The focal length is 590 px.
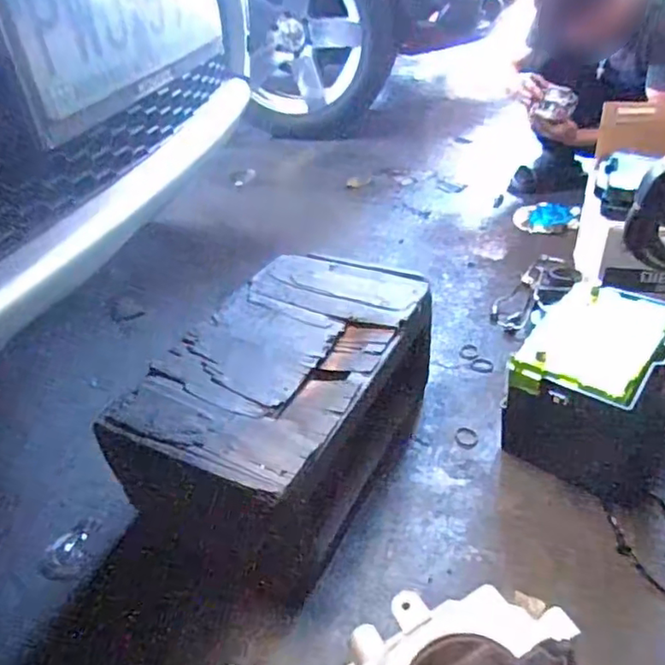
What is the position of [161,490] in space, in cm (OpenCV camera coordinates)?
(-22.7, 20.9, 78.6)

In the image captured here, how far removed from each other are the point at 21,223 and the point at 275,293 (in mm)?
472

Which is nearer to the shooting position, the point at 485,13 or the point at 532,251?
the point at 532,251

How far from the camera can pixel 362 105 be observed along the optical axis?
2.30 m

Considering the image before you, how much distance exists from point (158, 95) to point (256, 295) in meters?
0.35

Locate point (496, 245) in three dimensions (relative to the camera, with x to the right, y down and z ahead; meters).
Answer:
(0.441, -0.233, 1.597)

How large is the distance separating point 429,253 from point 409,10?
1.14 m

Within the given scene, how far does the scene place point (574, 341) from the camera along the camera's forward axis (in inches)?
35.66

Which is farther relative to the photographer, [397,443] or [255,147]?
[255,147]

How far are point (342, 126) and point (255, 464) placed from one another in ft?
6.03

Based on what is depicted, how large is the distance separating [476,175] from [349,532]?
1.41m

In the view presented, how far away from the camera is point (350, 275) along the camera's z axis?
1061 mm

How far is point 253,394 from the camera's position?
33.56 inches

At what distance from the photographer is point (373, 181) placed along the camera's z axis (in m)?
2.09

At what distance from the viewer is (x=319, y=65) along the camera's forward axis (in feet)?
7.28

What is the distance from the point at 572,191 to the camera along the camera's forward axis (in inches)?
70.87

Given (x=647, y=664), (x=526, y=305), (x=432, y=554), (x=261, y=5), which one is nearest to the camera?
(x=647, y=664)

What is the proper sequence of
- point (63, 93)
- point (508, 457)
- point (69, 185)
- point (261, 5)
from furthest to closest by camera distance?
point (261, 5) → point (508, 457) → point (69, 185) → point (63, 93)

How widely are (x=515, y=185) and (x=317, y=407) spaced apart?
1.33 meters

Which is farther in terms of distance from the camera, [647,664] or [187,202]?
[187,202]

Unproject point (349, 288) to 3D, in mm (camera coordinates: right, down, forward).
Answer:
(29, -76, 1025)

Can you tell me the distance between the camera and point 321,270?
107.9 centimetres

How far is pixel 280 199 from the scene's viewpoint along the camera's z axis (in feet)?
6.89
